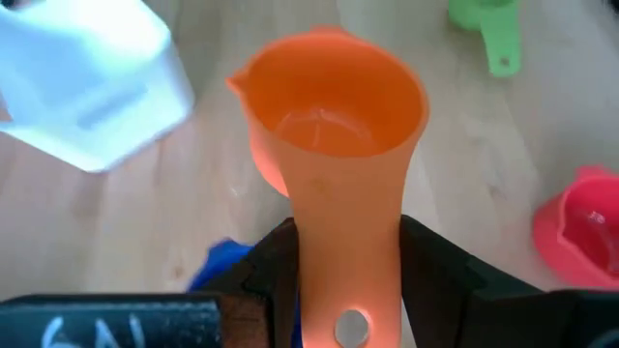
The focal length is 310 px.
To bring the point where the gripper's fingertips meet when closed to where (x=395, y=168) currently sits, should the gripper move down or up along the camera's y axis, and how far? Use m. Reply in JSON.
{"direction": "up", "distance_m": 0.021}

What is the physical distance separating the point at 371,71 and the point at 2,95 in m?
0.288

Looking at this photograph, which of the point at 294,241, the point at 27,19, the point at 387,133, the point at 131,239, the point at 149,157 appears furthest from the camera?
the point at 27,19

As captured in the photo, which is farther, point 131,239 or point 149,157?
point 149,157

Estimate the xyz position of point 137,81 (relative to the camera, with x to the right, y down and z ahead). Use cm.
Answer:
(-13.2, -7.2, 23.7)

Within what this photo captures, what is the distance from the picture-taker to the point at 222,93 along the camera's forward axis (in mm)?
313

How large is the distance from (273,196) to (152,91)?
0.130 m

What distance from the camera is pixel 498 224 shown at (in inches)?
9.64

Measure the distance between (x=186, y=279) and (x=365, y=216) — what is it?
0.188m

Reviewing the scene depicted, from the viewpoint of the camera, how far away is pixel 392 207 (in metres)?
0.103

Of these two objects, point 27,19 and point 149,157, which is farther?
point 27,19

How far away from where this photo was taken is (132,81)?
234 millimetres

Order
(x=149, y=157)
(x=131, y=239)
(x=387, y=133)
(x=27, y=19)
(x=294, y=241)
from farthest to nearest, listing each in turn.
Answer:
1. (x=27, y=19)
2. (x=149, y=157)
3. (x=131, y=239)
4. (x=387, y=133)
5. (x=294, y=241)

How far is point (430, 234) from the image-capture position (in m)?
0.087

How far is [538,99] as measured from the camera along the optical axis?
0.969 feet

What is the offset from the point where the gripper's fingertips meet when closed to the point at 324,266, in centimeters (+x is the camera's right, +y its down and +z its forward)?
(-0.7, 0.8, -1.6)

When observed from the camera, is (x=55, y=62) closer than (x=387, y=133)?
No

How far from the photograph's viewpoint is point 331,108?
0.164m

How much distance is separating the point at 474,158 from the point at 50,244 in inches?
14.22

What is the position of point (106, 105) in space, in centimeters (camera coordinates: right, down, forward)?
(-15.6, -5.3, 23.7)

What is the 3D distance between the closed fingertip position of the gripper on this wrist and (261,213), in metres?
0.157

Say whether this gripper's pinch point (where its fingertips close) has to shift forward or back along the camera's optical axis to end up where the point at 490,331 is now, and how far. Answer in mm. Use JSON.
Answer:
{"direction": "back", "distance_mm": 57}

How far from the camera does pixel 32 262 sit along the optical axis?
0.246m

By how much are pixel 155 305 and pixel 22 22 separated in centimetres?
42.6

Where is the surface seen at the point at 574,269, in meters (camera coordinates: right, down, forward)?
(0.172, 0.061, 0.202)

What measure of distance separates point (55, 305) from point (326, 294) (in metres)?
0.068

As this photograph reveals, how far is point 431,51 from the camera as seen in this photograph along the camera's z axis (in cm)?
32.6
